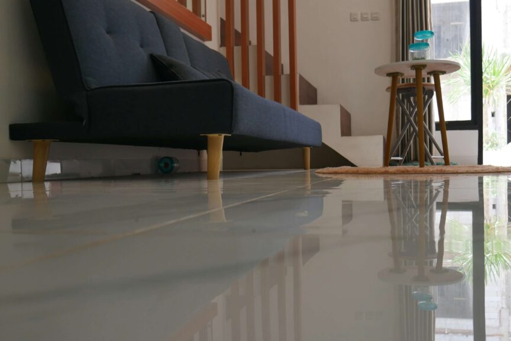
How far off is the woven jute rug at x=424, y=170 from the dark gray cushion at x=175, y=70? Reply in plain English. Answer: ~1.58 m
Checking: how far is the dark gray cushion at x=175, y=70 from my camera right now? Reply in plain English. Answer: Looks like 4.54 m.
